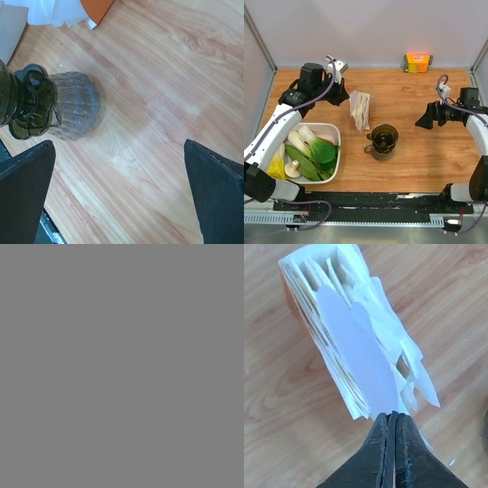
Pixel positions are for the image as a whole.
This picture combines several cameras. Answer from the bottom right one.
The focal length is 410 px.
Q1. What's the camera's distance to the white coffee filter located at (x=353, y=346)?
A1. About 27.1 centimetres.

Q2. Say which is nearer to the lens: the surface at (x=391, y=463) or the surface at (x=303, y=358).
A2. Pretty sure it's the surface at (x=391, y=463).

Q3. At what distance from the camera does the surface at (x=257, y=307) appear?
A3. 41.4 centimetres from the camera.

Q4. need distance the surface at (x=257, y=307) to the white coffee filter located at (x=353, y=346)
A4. I get 17.9 centimetres.

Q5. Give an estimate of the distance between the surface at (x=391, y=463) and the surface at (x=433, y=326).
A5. Best guess: 34.2 centimetres.

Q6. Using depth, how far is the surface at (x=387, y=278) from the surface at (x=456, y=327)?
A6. About 8.9 centimetres.

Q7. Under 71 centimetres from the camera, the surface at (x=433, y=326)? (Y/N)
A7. Y

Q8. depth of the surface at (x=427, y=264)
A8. Its depth is about 43.9 centimetres.

